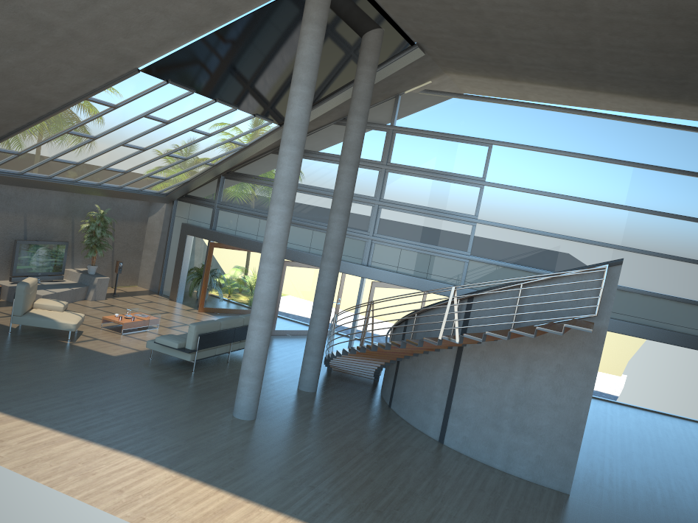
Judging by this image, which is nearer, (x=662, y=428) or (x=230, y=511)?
(x=230, y=511)

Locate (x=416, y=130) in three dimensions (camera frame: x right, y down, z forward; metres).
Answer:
(1.63, -3.15, 15.76)

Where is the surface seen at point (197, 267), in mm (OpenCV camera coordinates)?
(-4570, 189, 19710)

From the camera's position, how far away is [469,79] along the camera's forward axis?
1561 centimetres

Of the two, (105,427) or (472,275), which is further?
(472,275)

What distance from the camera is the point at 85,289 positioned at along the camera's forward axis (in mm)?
16872

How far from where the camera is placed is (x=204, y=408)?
34.7 ft

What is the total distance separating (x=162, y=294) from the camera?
19693 millimetres

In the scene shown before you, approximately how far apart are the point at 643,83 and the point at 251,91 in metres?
7.84

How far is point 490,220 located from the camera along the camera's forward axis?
602 inches

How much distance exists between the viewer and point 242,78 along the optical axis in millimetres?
12489

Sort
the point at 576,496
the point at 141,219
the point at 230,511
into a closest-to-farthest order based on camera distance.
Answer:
the point at 230,511 → the point at 576,496 → the point at 141,219

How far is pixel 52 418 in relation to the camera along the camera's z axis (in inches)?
357

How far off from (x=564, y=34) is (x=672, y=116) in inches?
237

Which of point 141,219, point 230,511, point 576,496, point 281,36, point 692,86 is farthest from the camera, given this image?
point 141,219

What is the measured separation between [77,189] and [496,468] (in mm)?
11706

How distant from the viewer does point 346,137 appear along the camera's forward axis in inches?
480

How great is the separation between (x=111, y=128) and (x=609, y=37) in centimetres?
937

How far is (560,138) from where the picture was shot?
14853mm

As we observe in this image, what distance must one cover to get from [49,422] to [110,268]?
10.7 meters

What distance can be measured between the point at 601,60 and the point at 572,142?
303 centimetres

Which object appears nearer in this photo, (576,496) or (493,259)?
(576,496)

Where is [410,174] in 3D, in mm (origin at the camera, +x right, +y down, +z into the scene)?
(1502, -2118, 15867)
